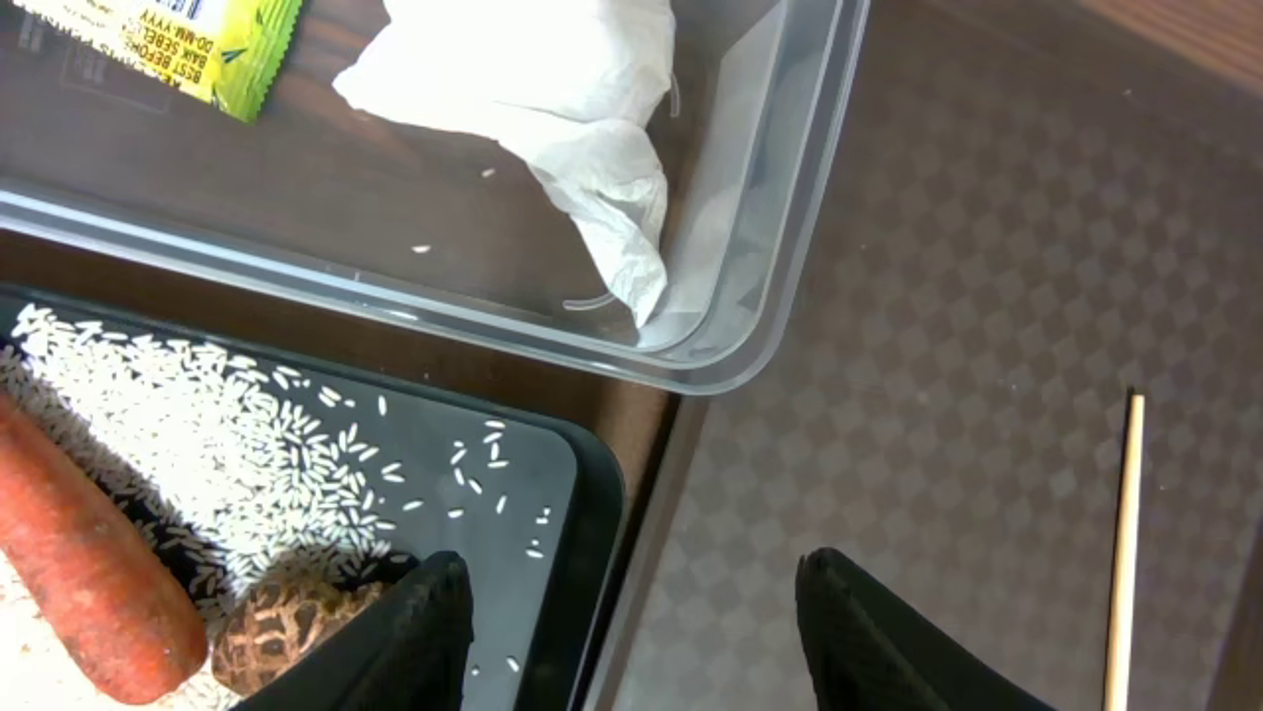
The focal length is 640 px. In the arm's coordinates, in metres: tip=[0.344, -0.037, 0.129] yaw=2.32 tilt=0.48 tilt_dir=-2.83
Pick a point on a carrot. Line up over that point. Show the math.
Carrot: at (115, 605)
Going straight down, the gripper lands at: (549, 442)
Error right in the picture: about -0.122 m
Error up in the picture: about -0.039 m
Picture right, in the arm's axes = (cos(yaw), sin(yaw)) = (cos(2.32), sin(2.32)) = (-0.681, 0.732)
Picture up, in the arm's axes = (-sin(yaw), cos(yaw)) = (-0.732, -0.681)
Move = error right * picture right + error up * picture up = -0.122 * (-0.681, 0.732) + (-0.039) * (-0.732, -0.681) = (0.112, -0.063) m
Goal = tip + move = (0.344, -0.037) + (0.112, -0.063) = (0.456, -0.100) m
Distance to move = sqrt(0.112^2 + (-0.063)^2) = 0.129 m
Already lined up (within 0.02 m)? 0.129 >= 0.02, so no
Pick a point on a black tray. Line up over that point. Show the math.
Black tray: at (541, 595)
Going straight down, the gripper lands at: (549, 442)
Error right in the picture: about -0.002 m
Error up in the picture: about -0.055 m
Picture right, in the arm's axes = (cos(yaw), sin(yaw)) = (cos(2.32), sin(2.32)) = (-0.681, 0.732)
Picture up, in the arm's axes = (-sin(yaw), cos(yaw)) = (-0.732, -0.681)
Move = error right * picture right + error up * picture up = -0.002 * (-0.681, 0.732) + (-0.055) * (-0.732, -0.681) = (0.042, 0.036) m
Goal = tip + move = (0.344, -0.037) + (0.042, 0.036) = (0.386, -0.001) m
Distance to move = sqrt(0.042^2 + 0.036^2) = 0.055 m
Already lined up (within 0.02 m)? 0.055 >= 0.02, so no
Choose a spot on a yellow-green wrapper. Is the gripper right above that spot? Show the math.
Yellow-green wrapper: at (208, 46)
Going straight down, the gripper lands at: (549, 442)
Error right in the picture: about -0.102 m
Error up in the picture: about 0.121 m
Picture right, in the arm's axes = (cos(yaw), sin(yaw)) = (cos(2.32), sin(2.32)) = (-0.681, 0.732)
Picture up, in the arm's axes = (-sin(yaw), cos(yaw)) = (-0.732, -0.681)
Move = error right * picture right + error up * picture up = -0.102 * (-0.681, 0.732) + 0.121 * (-0.732, -0.681) = (-0.019, -0.157) m
Goal = tip + move = (0.344, -0.037) + (-0.019, -0.157) = (0.325, -0.194) m
Distance to move = sqrt((-0.019)^2 + (-0.157)^2) = 0.158 m
Lined up (within 0.02 m)? 0.158 >= 0.02, so no
